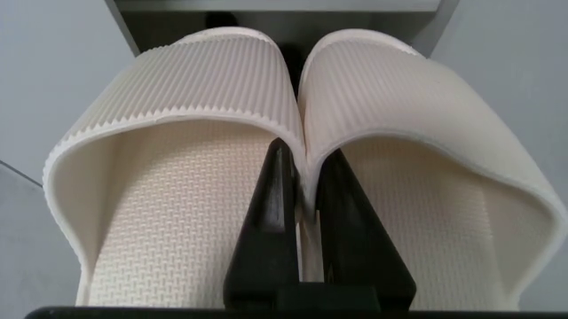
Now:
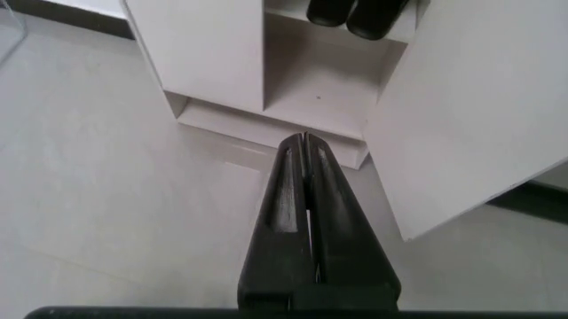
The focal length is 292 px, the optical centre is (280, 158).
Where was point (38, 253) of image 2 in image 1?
out of view
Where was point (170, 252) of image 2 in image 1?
out of view
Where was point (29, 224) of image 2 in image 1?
out of view
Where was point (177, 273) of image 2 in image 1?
out of view
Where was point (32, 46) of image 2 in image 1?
out of view
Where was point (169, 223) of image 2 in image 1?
out of view
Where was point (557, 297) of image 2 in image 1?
out of view
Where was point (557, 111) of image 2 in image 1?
out of view
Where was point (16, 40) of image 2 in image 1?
out of view
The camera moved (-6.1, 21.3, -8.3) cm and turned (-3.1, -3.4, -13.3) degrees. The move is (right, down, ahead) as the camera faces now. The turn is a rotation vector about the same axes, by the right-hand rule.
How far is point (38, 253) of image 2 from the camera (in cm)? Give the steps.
Match in image 1: out of view, so can't triangulate
Depth: about 72.0 cm
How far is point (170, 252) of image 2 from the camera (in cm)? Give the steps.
Match in image 1: out of view, so can't triangulate
Depth: about 73.5 cm
